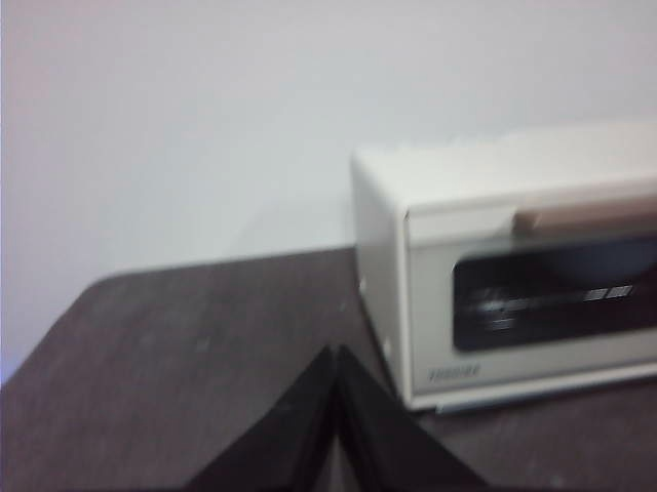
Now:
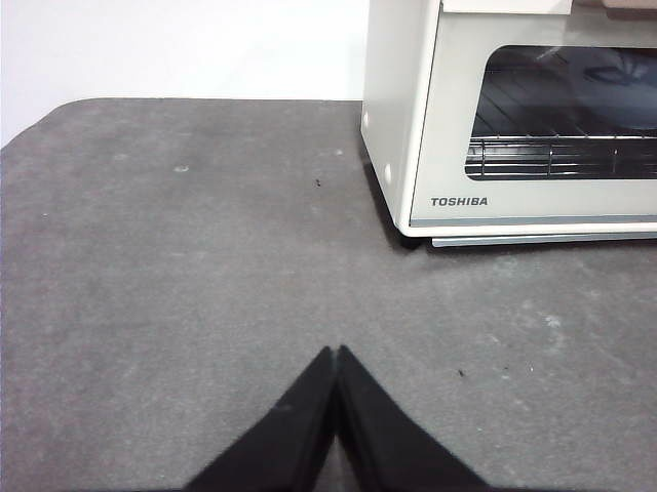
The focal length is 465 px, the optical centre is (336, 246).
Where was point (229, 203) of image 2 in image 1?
[248, 379]
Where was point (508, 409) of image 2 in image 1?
out of view
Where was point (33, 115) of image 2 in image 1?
[62, 295]
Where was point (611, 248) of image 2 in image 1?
[601, 390]
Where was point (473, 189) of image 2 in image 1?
[464, 360]
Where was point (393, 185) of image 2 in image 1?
[393, 361]
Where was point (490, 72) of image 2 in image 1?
[459, 270]
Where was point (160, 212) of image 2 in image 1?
[187, 398]
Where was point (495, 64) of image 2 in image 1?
[461, 267]
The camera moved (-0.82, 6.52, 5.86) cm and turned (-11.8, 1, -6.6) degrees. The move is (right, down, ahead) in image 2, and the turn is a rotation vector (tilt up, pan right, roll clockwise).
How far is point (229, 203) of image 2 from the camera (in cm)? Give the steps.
Same point in image 1: (248, 379)
Lens distortion: small
Corrected for the turn = (248, 379) rotated by (11.8, -1, 6.6) degrees = (234, 269)
Parallax in y = 269 − 203 = 66 px
Pixels from centre = 269 − 246 = 23 px
Depth = (focal length × move down − pixels from centre × move ahead) / parallax = (465 × 6.52 − 23 × 5.86) / 66 = (3031.8 − 134.78) / 66 = 2897.02 / 66 = 43.9 cm
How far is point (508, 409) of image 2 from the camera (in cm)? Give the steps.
Same point in image 1: out of view, so can't triangulate
Depth by eye ≈ 25.4 cm
